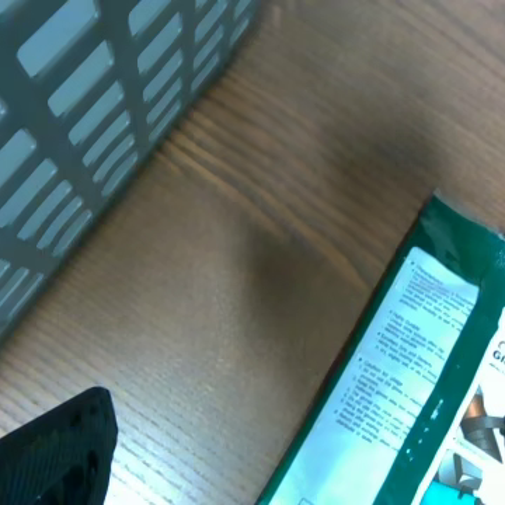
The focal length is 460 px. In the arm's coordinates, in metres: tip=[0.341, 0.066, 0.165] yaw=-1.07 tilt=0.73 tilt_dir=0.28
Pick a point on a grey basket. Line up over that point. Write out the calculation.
Grey basket: at (23, 93)
Spot straight below the gripper: (247, 385)
Error right in the picture ≈ -0.071 m
Error up in the picture ≈ 0.078 m
Picture right, in the arm's axes = (cos(yaw), sin(yaw)) = (cos(-1.07), sin(-1.07)) = (0.480, -0.877)
Picture up, in the arm's axes = (-sin(yaw), cos(yaw)) = (0.877, 0.480)
Move = error right * picture right + error up * picture up = -0.071 * (0.480, -0.877) + 0.078 * (0.877, 0.480) = (0.034, 0.100) m
New position = tip + move = (0.341, 0.066) + (0.034, 0.100) = (0.375, 0.166) m
Length of the move = sqrt(0.034^2 + 0.100^2) = 0.106 m
Already lined up (within 0.02 m)? 0.106 >= 0.02, so no
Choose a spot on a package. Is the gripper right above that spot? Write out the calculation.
Package: at (476, 330)
Spot straight below the gripper: (247, 385)
Error right in the picture ≈ 0.137 m
Error up in the picture ≈ 0.034 m
Picture right, in the arm's axes = (cos(yaw), sin(yaw)) = (cos(-1.07), sin(-1.07)) = (0.480, -0.877)
Picture up, in the arm's axes = (-sin(yaw), cos(yaw)) = (0.877, 0.480)
Move = error right * picture right + error up * picture up = 0.137 * (0.480, -0.877) + 0.034 * (0.877, 0.480) = (0.096, -0.104) m
New position = tip + move = (0.341, 0.066) + (0.096, -0.104) = (0.437, -0.038) m
Length of the move = sqrt(0.096^2 + (-0.104)^2) = 0.142 m
Lined up (within 0.02 m)? 0.142 >= 0.02, so no
